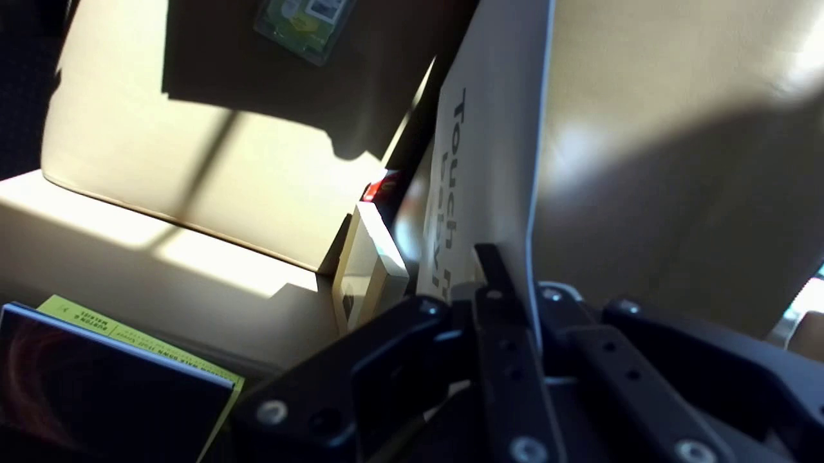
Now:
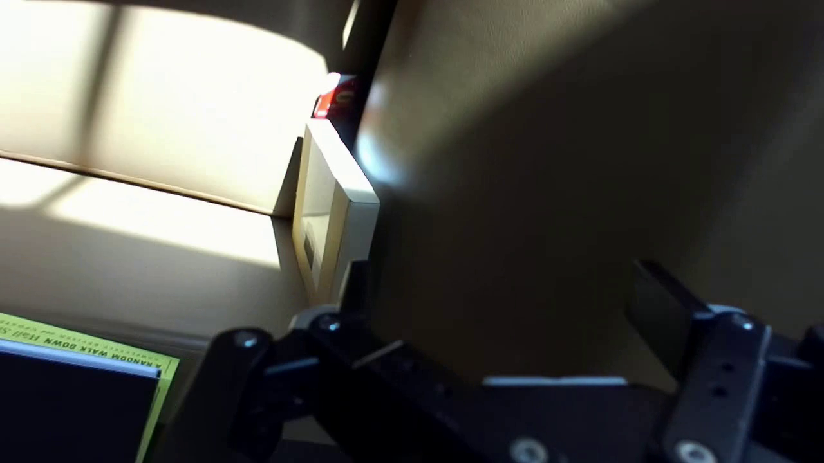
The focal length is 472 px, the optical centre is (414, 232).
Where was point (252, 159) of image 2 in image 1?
[309, 227]
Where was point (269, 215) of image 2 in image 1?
[314, 271]
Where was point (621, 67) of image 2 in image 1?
[576, 209]
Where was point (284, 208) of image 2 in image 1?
[327, 267]
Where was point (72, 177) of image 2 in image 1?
[170, 227]
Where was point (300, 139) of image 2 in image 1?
[349, 215]
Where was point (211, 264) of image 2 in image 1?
[269, 307]
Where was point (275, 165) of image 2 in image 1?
[326, 233]
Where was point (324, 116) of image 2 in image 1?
[371, 199]
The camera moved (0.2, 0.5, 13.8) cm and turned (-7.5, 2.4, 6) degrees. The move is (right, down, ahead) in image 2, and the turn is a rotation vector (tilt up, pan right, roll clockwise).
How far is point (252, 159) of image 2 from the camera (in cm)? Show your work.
In image 1: (309, 227)
Lens distortion: small
Corrected for the turn = (309, 227) rotated by (7.5, -2.4, -6) degrees = (284, 177)
Disparity in x = 284 - 252 = 32 px
Pixels from centre = 284 - 414 = -130 px
Depth = (focal length * move right - pixels from centre * move ahead) / disparity = (472 * 0.2 - (-130) * 13.8) / 32 = (94.4 - (-1794)) / 32 = 1888.4 / 32 = 59.0 cm
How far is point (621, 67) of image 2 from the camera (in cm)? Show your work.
In image 1: (576, 209)
Lens distortion: small
Corrected for the turn = (576, 209) rotated by (7.5, -2.4, -6) degrees = (550, 131)
Disparity in x = 550 - 621 = -71 px
Pixels from centre = 550 - 414 = 136 px
Depth = (focal length * move right - pixels from centre * move ahead) / disparity = (472 * 0.2 - 136 * 13.8) / (-71) = (94.4 - 1876.8) / (-71) = -1782.4 / (-71) = 25.1 cm
